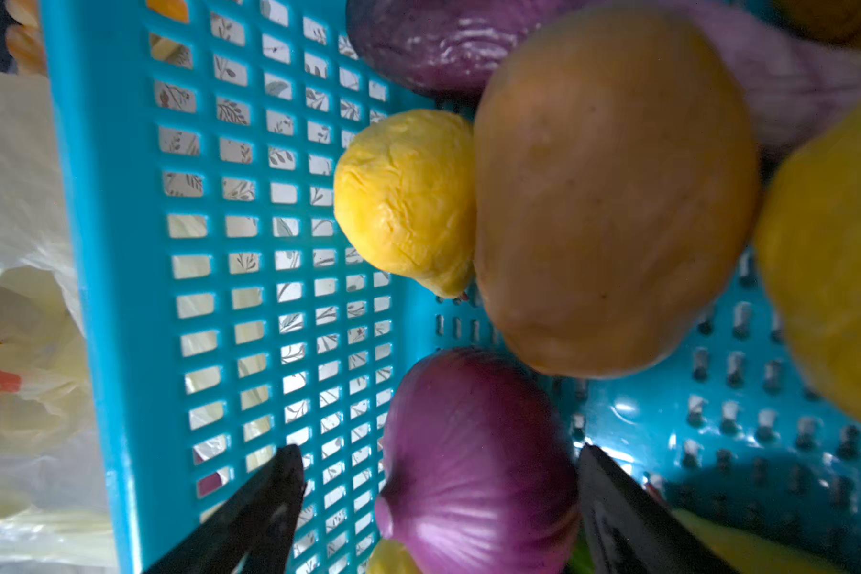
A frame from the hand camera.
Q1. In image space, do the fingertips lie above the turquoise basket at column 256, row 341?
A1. No.

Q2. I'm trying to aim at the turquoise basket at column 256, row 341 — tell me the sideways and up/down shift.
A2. For a straight-on approach to the turquoise basket, shift the end effector 59 millimeters left and 23 millimeters up.

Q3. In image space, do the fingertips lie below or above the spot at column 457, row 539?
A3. The fingertips appear above the spot at column 457, row 539 in the photo.

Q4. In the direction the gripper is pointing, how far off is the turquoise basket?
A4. Moving straight along its axis, the tool tip reaches the level of the turquoise basket after 24 millimeters.

